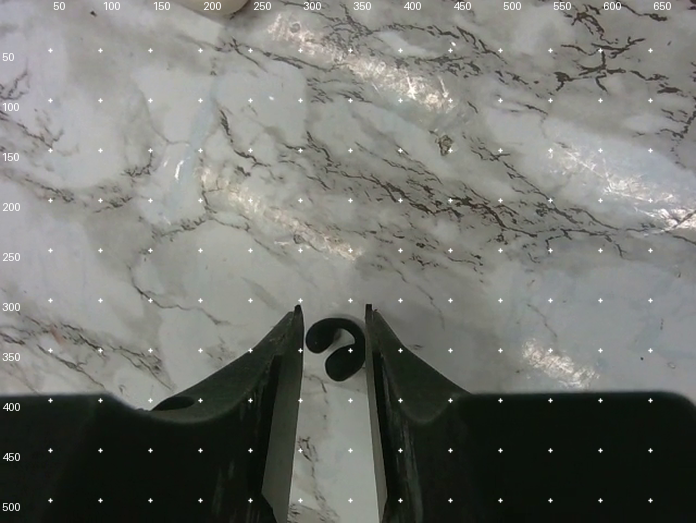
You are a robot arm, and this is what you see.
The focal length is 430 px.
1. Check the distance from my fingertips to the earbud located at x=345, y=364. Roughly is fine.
About 4 cm from the earbud located at x=345, y=364.
